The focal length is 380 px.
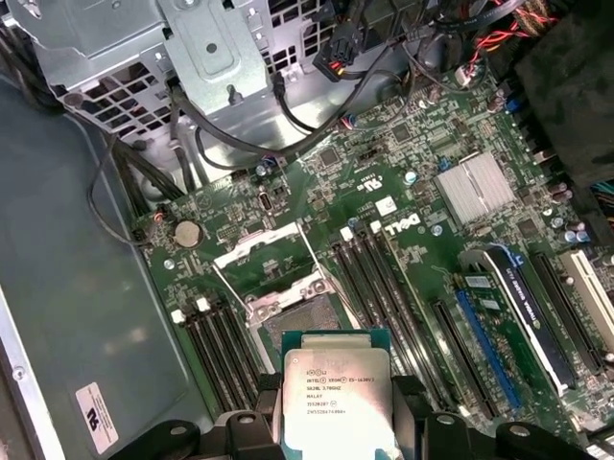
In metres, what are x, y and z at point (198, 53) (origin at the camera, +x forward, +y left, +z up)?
(0.218, 0.063, 0.105)

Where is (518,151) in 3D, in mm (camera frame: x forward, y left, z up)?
(286, -161, 63)

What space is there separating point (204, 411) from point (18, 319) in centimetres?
16.4

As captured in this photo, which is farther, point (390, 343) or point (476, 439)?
point (390, 343)

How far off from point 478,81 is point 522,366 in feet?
0.69

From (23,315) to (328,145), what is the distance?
219 millimetres

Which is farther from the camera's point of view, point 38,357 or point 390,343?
point 390,343

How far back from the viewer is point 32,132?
0.758 feet

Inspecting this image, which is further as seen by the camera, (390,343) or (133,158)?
(133,158)

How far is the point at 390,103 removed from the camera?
0.964 feet

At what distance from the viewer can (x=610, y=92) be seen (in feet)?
0.68

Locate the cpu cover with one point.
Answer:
(246,251)

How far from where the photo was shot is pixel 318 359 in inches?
5.70

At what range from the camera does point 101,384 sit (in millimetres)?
189

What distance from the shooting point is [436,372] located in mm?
274

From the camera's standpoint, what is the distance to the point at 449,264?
0.28 m

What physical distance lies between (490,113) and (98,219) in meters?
0.30

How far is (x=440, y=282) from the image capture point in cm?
28.1
